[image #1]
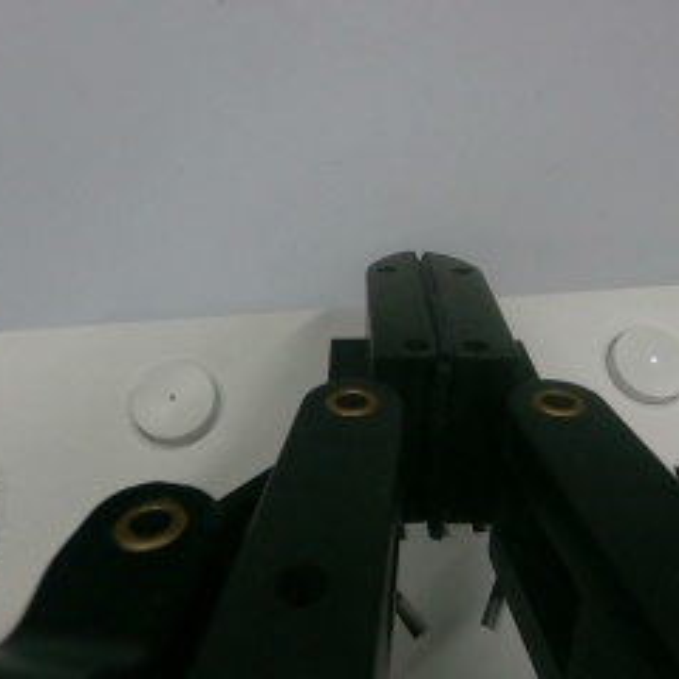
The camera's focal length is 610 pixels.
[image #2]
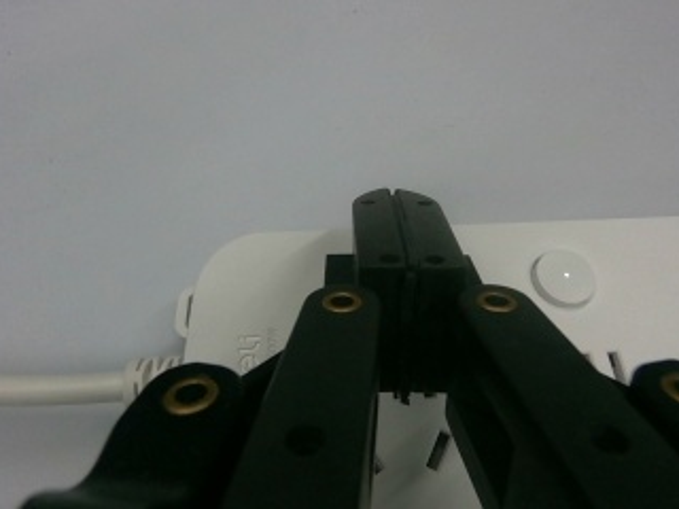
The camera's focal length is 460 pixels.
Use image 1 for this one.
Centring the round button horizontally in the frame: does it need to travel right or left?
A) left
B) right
B)
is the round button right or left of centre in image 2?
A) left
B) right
B)
